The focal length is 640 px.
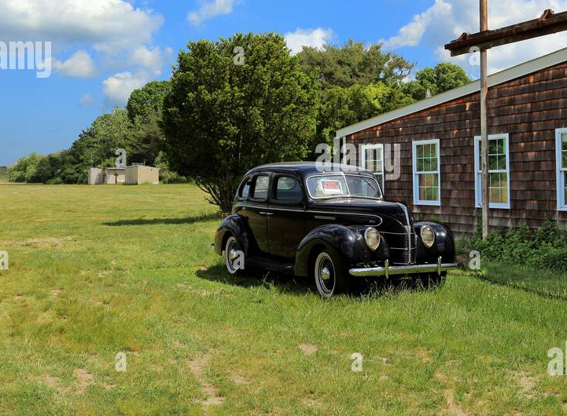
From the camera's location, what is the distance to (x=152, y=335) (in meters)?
7.34

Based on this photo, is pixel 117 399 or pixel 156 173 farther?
pixel 156 173

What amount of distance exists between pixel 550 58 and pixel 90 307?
9.63 m

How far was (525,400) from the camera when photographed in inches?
189

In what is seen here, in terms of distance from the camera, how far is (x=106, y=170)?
239ft

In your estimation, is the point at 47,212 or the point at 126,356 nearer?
the point at 126,356

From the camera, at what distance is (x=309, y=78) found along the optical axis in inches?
1104

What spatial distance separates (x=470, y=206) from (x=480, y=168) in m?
0.94

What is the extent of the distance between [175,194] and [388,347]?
147 ft

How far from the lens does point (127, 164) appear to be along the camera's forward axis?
76616 mm

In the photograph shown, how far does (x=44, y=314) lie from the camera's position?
28.9 feet

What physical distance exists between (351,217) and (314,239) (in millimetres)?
660

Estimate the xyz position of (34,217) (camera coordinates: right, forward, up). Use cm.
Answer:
(-1038, 2847, -36)

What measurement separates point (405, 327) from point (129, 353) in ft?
9.58

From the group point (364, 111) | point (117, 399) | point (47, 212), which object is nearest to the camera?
point (117, 399)

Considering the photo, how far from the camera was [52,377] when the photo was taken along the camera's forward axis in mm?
6006

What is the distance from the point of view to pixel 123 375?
5941 millimetres

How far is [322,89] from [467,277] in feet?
155

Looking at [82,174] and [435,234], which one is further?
[82,174]

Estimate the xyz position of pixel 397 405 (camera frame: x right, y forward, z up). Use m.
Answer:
(0.86, 4.82, -1.49)

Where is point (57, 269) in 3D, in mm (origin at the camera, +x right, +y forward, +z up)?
(-4204, 12709, -1153)

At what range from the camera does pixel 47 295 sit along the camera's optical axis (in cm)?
1015

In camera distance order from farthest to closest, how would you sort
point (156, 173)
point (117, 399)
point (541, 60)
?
1. point (156, 173)
2. point (541, 60)
3. point (117, 399)
